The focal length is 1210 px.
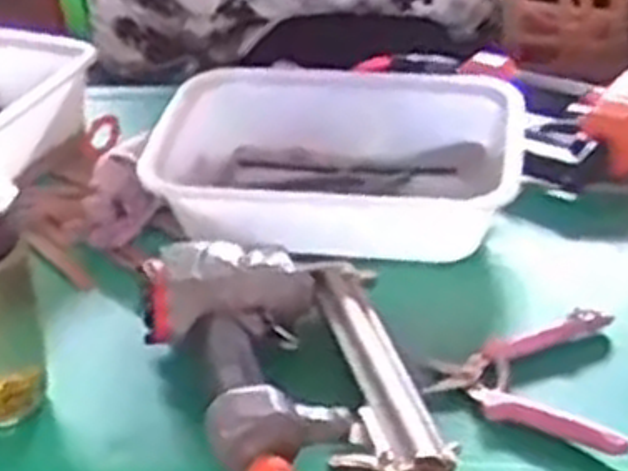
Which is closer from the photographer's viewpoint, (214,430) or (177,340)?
(214,430)

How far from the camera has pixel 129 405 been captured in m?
0.805

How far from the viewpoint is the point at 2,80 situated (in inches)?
45.84

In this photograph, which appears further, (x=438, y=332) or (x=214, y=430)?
(x=438, y=332)

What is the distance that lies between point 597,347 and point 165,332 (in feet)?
0.983

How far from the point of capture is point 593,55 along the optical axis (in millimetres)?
1457

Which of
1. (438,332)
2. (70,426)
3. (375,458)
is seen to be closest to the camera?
(375,458)

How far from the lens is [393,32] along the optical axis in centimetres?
152.0

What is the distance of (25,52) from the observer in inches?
45.28

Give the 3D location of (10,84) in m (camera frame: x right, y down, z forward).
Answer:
(-0.286, -0.142, 1.157)

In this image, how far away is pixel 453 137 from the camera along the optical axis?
1.069 metres

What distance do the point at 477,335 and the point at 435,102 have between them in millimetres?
244

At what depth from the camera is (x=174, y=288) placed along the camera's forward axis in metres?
0.809

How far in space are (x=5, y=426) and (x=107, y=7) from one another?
868 mm

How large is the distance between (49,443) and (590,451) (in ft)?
1.146

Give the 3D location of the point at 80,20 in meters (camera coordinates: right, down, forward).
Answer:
(-0.300, -0.276, 1.583)

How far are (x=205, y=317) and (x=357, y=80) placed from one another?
1.160ft

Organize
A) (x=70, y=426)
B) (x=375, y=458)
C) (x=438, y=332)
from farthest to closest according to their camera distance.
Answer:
(x=438, y=332) → (x=70, y=426) → (x=375, y=458)

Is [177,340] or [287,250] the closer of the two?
[177,340]

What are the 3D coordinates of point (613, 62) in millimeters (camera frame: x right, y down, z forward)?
(352, -203, 1428)

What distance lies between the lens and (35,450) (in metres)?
0.783

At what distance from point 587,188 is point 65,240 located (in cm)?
44.6

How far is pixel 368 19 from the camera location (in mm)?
1487
